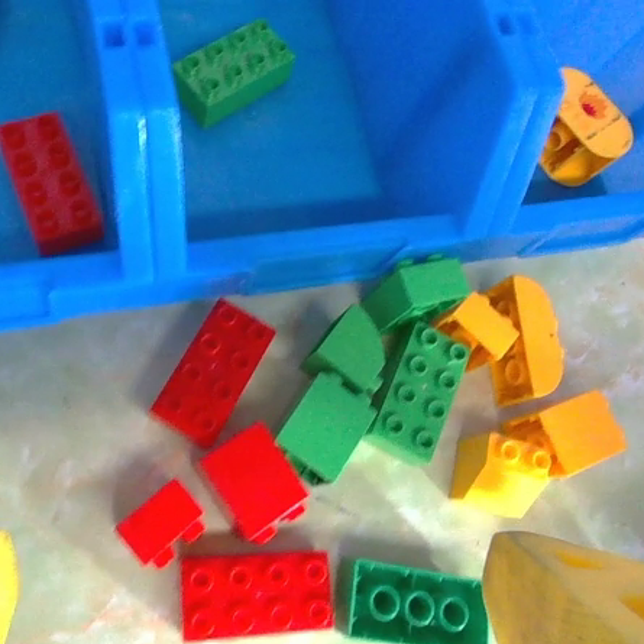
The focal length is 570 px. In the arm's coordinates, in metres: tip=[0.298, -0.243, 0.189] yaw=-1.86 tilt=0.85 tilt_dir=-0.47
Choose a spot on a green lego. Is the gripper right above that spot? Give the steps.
Green lego: pixel (229, 73)
Going straight down, the gripper lands at: (180, 531)
Gap right in the image ≈ 0.013 m
Gap up in the image ≈ 0.228 m
Image right, in the arm's axes = (cos(yaw), sin(yaw)) = (cos(-1.86), sin(-1.86)) = (-0.285, -0.958)
Image up, in the arm's axes = (-sin(yaw), cos(yaw)) = (0.958, -0.285)
Move = gap right * image right + gap up * image up = 0.013 * (-0.285, -0.958) + 0.228 * (0.958, -0.285) = (0.215, -0.077) m
Target = tip + move = (0.298, -0.243) + (0.215, -0.077) = (0.513, -0.320) m
Length of the move = sqrt(0.215^2 + (-0.077)^2) = 0.228 m
Lined up (within 0.02 m)? 0.228 >= 0.02, so no
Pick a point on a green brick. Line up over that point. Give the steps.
Green brick: pixel (424, 368)
Going straight down, the gripper lands at: (180, 531)
Gap right in the image ≈ 0.114 m
Gap up in the image ≈ 0.077 m
Image right, in the arm's axes = (cos(yaw), sin(yaw)) = (cos(-1.86), sin(-1.86)) = (-0.285, -0.958)
Image up, in the arm's axes = (-sin(yaw), cos(yaw)) = (0.958, -0.285)
Move = gap right * image right + gap up * image up = 0.114 * (-0.285, -0.958) + 0.077 * (0.958, -0.285) = (0.041, -0.131) m
Target = tip + move = (0.298, -0.243) + (0.041, -0.131) = (0.339, -0.374) m
Length of the move = sqrt(0.041^2 + (-0.131)^2) = 0.137 m
Lined up already (within 0.02 m)? 0.137 >= 0.02, so no
